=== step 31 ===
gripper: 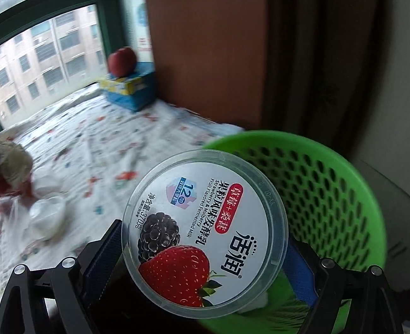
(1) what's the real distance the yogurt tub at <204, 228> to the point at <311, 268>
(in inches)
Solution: 2.1 in
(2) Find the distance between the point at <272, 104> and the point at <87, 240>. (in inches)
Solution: 13.7 in
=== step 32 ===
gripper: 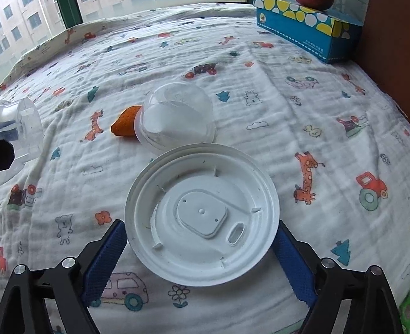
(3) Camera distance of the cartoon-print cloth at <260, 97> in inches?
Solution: 7.7 in
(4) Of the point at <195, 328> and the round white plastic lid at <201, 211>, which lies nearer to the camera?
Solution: The point at <195, 328>
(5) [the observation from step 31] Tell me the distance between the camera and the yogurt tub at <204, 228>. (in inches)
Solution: 3.5 in
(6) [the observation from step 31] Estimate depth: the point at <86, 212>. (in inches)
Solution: 9.9 in
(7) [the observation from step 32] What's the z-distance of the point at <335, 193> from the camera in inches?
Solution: 5.0 in
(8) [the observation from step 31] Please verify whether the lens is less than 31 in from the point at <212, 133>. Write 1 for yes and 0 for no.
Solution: 1
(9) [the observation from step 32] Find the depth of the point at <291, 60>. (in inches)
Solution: 9.9 in
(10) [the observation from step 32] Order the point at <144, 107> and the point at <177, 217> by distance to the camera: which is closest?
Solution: The point at <177, 217>
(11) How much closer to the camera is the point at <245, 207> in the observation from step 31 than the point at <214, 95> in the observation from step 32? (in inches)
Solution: 4.5 in
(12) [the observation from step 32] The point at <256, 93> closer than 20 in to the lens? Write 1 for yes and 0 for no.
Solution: 1
